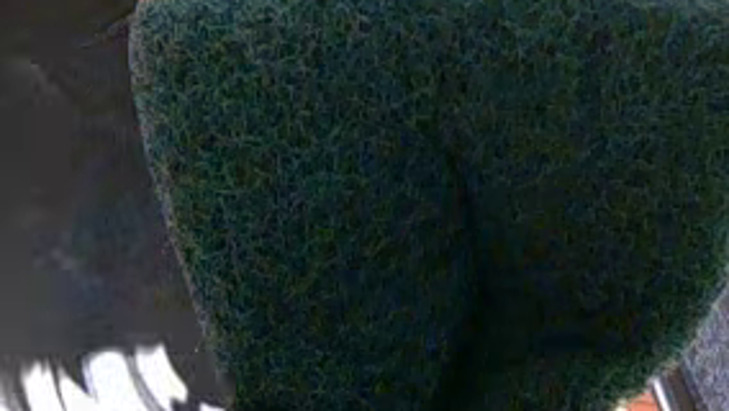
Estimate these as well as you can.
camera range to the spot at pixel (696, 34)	0.067 m
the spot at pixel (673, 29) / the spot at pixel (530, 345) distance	0.034 m
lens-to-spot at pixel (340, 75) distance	0.070 m
